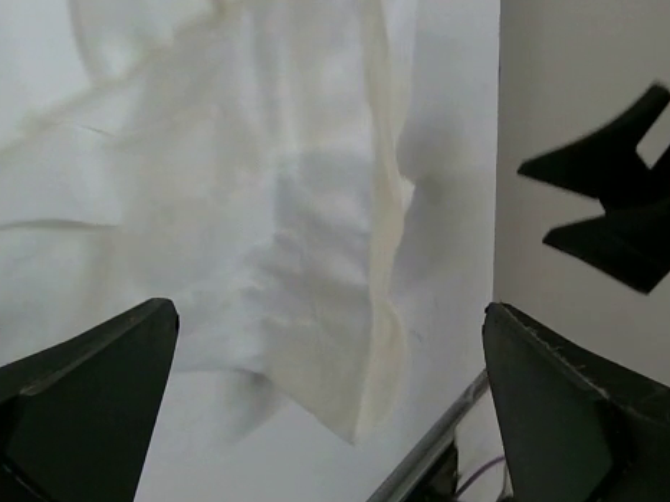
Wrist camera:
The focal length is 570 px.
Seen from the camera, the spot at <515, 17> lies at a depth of 73.9 centimetres.
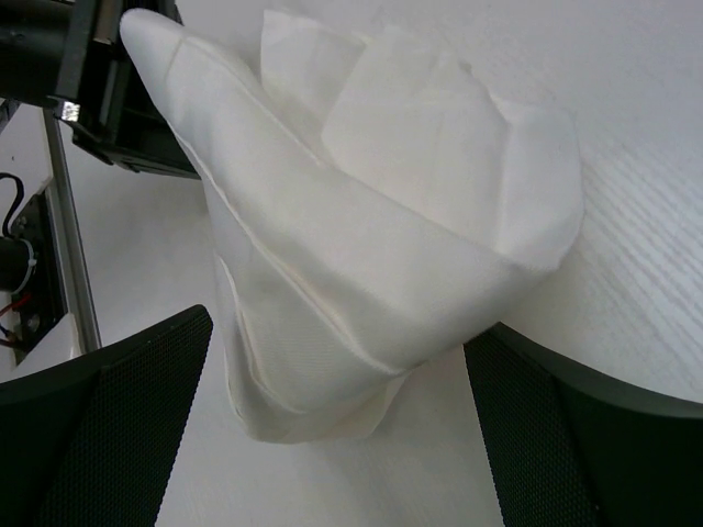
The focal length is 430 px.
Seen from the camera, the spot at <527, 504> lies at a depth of 9.6 centimetres.
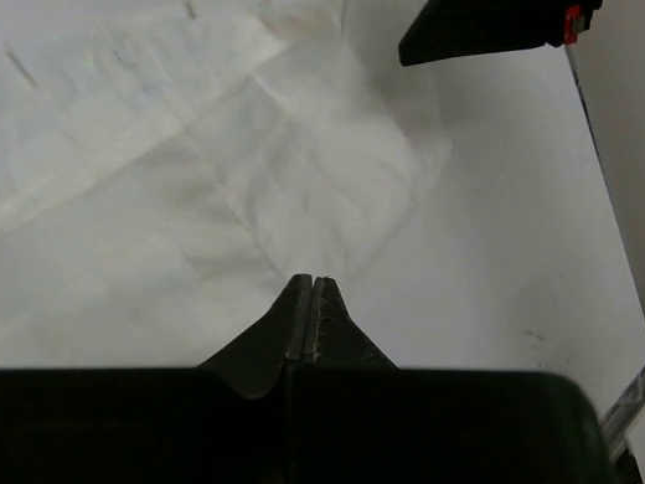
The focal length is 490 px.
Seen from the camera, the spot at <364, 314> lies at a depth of 35.8 centimetres.
